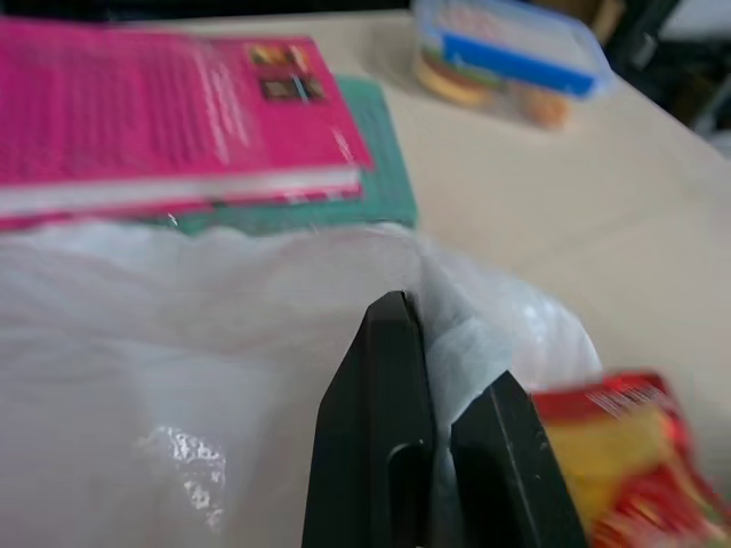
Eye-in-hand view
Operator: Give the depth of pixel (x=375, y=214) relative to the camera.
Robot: 31.1cm
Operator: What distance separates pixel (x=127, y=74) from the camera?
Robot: 28.9cm
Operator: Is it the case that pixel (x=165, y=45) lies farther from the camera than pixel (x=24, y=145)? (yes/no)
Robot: yes
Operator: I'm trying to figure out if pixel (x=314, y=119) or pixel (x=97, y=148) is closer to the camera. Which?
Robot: pixel (x=97, y=148)
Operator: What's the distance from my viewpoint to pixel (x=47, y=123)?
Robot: 24.6cm
